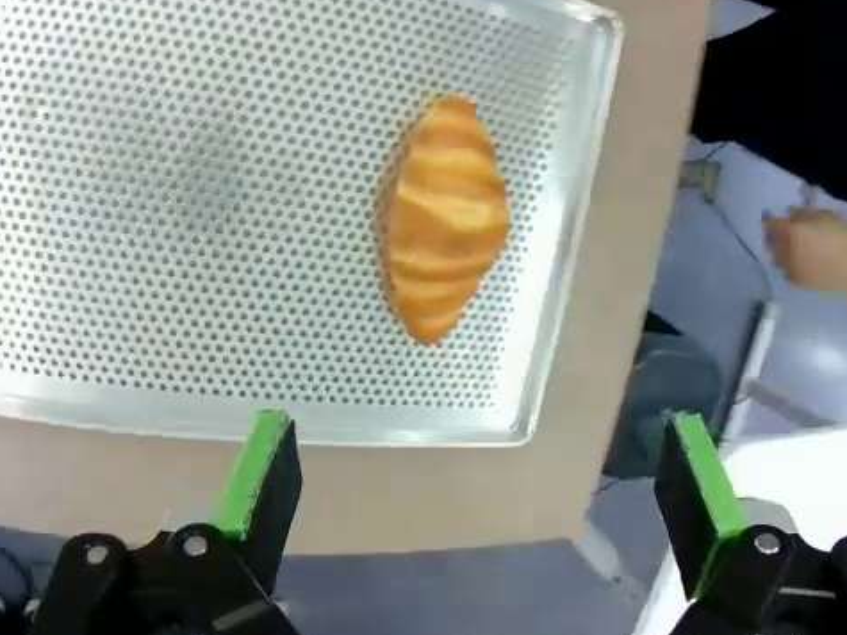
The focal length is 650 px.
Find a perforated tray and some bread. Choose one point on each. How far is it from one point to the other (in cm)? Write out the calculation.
Perforated tray: pixel (122, 163), depth ≈ 31.3 cm
Bread: pixel (443, 222), depth ≈ 34.4 cm
Difference across the image ≈ 17.8 cm
Depth difference = 34.4 - 31.3 = 3.1 cm
Total distance = √(difference across the image² + depth difference²) = √(17.8² + 3.1²) = 18.1 cm
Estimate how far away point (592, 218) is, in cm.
44.0
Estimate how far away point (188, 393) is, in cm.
35.3
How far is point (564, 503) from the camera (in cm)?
49.2
